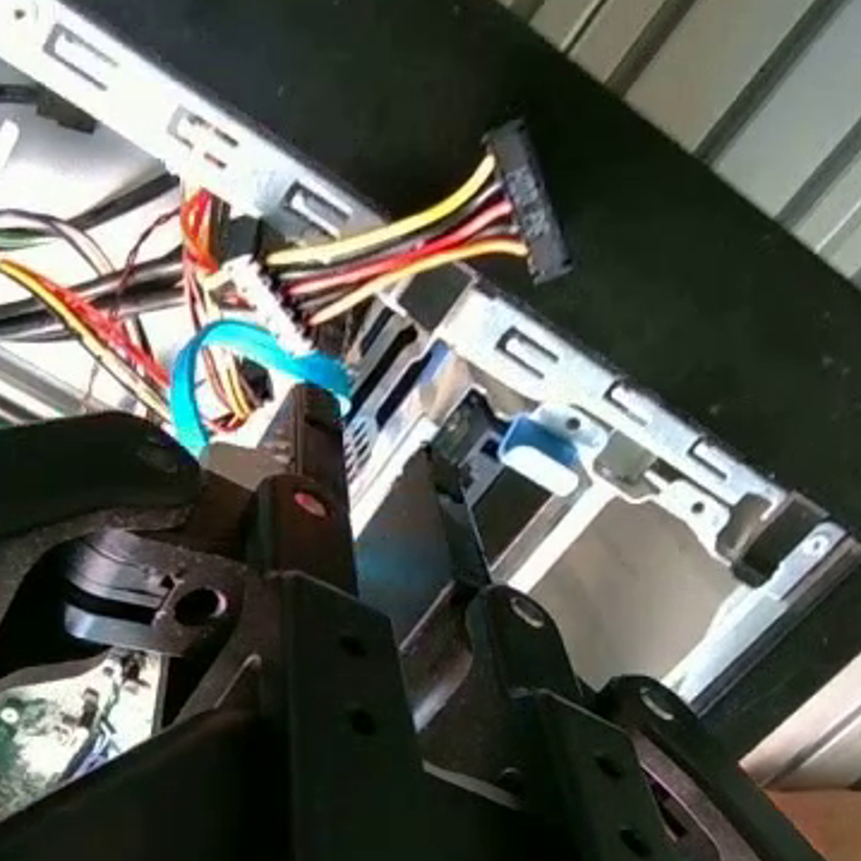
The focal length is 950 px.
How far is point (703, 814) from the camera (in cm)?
11.0
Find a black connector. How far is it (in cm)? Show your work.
Location: (521, 195)
Edge pixels: (503, 126), (555, 278)
Apparent size = sqrt((555 - 503)^2 + (278 - 126)^2) = 161 px
Actual size: about 2.4 cm
Distance = focal length * actual size / apparent size = 950 * 2.4 / 161 = 14.2 cm
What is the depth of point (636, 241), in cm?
16.1
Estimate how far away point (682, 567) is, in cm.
25.7
